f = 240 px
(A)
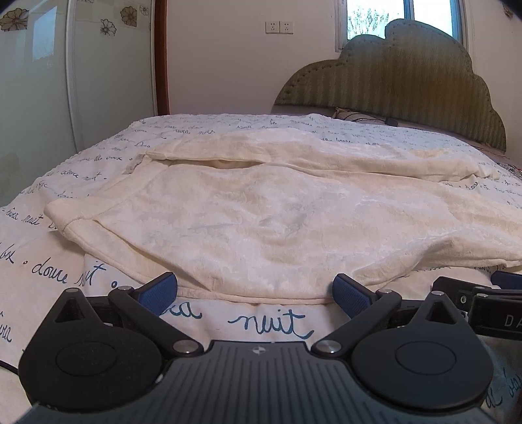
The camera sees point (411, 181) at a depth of 30.4 centimeters.
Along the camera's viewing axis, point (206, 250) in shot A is 19.1 centimeters out.
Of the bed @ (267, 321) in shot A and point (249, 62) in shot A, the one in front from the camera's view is the bed @ (267, 321) in shot A.
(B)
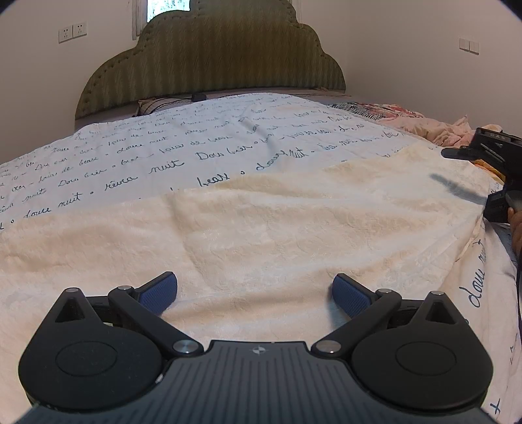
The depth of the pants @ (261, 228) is 18.1 centimeters.
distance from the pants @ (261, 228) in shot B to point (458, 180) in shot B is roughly 34.4 centimeters
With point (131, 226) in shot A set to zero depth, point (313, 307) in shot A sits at -6.9 centimeters.
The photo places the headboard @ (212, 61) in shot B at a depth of 122.1 centimeters.
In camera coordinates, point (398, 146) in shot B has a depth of 39.7 centimeters.
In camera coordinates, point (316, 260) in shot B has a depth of 15.6 centimeters.
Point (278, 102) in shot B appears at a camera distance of 65.0 centimeters.
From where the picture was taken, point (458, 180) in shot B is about 29.3 centimeters away.
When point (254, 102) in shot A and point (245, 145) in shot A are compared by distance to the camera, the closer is point (245, 145) in shot A.
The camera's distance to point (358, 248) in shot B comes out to 16.7 centimeters.
